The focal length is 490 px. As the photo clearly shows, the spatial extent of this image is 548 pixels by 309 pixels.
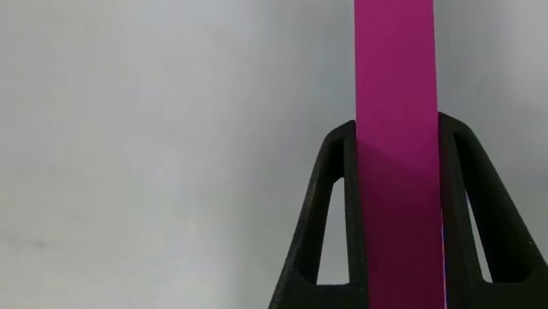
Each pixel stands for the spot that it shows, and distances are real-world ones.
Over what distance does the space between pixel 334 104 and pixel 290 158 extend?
0.023m

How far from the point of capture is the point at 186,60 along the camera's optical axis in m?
0.167

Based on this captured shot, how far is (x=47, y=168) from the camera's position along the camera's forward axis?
0.549ft

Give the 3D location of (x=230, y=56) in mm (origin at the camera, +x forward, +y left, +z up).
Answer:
(165, 13, 32)

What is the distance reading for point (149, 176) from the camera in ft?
0.535

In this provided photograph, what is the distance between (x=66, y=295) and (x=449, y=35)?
148 mm

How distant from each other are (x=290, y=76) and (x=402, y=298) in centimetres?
8.2

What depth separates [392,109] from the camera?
116 mm

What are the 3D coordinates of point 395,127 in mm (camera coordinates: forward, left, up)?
(115, -30, 7)

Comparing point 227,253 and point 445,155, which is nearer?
point 445,155

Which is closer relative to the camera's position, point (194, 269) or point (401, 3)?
point (401, 3)

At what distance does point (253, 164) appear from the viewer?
6.27 inches

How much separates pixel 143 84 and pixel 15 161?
0.046 m

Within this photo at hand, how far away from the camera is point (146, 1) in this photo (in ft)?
0.562

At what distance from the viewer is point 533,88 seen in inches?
5.90

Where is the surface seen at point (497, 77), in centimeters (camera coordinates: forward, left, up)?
(15.2, -7.5, 2.6)

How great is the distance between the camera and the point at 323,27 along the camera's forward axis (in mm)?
162

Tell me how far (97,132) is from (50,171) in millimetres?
19

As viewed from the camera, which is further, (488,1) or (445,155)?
(488,1)

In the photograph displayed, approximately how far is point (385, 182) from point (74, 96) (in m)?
0.108

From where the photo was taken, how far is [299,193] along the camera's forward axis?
156 mm
